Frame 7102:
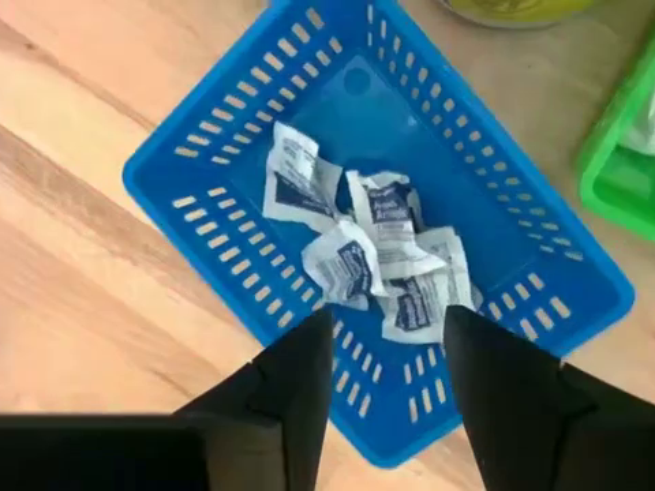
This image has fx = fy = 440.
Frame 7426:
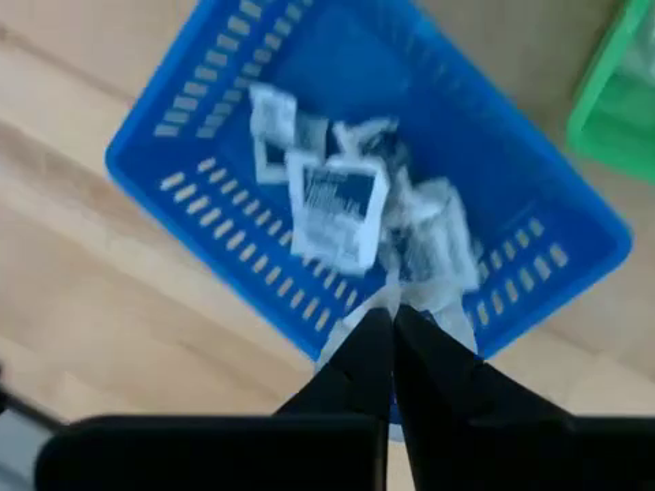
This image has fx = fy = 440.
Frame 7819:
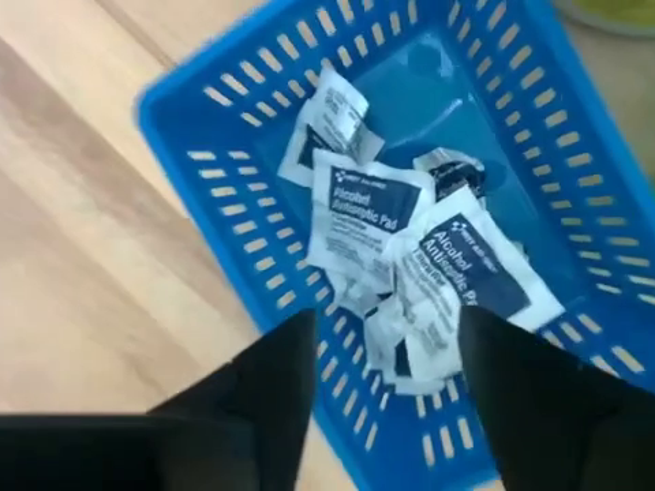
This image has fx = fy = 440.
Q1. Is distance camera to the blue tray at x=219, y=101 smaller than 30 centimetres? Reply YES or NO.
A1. YES

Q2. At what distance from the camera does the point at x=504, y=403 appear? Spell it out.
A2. Eight centimetres

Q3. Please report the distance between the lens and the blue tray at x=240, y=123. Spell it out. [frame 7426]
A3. Twenty centimetres

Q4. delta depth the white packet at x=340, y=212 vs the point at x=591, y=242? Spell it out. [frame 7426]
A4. Four centimetres

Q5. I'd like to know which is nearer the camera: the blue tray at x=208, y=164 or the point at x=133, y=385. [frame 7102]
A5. The blue tray at x=208, y=164

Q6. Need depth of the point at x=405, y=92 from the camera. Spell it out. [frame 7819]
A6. Seventeen centimetres

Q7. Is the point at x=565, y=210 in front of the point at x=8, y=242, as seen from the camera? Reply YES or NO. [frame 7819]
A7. YES

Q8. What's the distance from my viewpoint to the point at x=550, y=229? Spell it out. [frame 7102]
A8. Fifteen centimetres

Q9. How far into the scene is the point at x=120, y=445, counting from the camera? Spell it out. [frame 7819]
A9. Four centimetres

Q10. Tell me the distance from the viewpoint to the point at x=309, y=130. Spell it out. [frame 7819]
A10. Seventeen centimetres

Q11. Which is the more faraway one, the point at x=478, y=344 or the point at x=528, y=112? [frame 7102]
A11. The point at x=528, y=112

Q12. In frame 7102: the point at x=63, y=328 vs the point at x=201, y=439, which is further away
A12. The point at x=63, y=328

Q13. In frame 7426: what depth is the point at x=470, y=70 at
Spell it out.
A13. Thirteen centimetres

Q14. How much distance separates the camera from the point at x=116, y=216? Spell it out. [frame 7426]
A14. Twenty-three centimetres

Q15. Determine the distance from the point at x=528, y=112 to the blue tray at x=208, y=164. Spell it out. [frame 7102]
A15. Fourteen centimetres

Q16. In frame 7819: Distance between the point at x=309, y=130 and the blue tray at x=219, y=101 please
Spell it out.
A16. Four centimetres

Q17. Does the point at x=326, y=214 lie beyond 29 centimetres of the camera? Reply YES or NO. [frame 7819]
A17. NO

